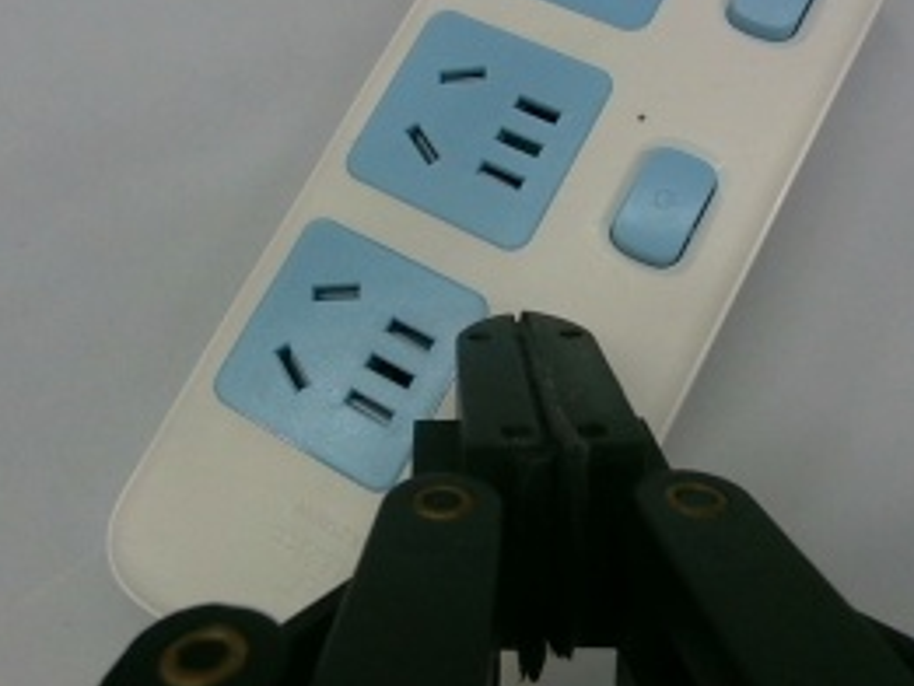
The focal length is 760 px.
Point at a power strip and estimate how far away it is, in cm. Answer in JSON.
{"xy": [555, 176], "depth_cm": 12.0}
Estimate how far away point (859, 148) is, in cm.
14.4
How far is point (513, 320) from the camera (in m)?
0.12
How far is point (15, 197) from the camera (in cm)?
17.1
